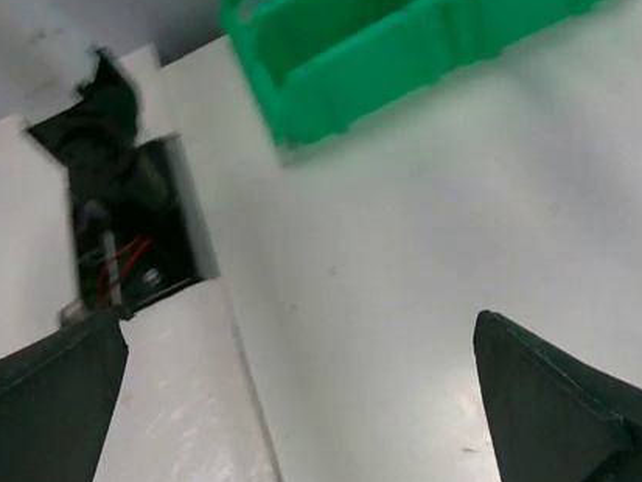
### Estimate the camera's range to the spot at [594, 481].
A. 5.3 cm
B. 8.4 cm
B. 8.4 cm

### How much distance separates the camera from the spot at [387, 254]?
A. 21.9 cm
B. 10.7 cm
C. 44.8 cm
C. 44.8 cm

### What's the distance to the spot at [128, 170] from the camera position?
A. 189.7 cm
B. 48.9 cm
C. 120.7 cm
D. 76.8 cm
B. 48.9 cm

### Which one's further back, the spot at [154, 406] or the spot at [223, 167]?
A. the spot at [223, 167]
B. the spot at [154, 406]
A. the spot at [223, 167]

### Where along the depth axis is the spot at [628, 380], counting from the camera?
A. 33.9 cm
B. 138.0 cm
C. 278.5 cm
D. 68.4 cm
A. 33.9 cm

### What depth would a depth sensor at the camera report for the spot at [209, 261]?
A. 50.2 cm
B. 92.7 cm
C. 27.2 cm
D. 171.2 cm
A. 50.2 cm

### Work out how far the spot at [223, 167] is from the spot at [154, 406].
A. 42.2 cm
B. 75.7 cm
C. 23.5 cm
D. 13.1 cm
C. 23.5 cm

